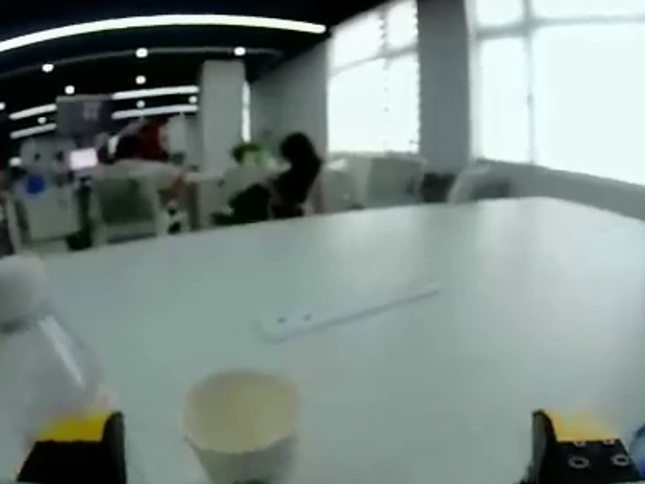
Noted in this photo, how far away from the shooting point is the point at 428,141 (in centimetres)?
308.1

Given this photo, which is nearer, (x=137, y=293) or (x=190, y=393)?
(x=190, y=393)

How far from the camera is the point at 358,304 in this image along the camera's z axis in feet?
1.54

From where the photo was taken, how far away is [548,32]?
5.987ft

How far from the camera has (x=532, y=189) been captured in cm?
227.1

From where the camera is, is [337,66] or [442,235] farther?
[337,66]

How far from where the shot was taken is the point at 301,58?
489.5cm

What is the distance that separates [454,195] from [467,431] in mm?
1276

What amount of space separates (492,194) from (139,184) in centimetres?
254.7

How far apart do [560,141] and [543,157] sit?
0.633 ft

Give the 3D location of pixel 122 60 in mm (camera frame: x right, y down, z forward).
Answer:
(-3104, -2897, 4309)

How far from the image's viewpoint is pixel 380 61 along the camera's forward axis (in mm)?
3517

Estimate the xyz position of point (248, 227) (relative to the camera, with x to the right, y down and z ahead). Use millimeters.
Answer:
(-203, -42, 948)

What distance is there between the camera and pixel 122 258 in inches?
27.22

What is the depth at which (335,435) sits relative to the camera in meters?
0.24

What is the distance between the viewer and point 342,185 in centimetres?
314.6

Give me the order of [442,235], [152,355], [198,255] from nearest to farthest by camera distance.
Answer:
[152,355] → [198,255] → [442,235]

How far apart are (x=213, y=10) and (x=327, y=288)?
427.5 cm

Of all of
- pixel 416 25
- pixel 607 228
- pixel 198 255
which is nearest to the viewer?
pixel 198 255

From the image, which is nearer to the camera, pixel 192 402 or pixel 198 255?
pixel 192 402

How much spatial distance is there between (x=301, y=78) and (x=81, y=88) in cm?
379.2

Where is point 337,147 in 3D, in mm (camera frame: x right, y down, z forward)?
(190, -1222, 4444)

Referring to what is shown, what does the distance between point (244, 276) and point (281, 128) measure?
546.8 cm
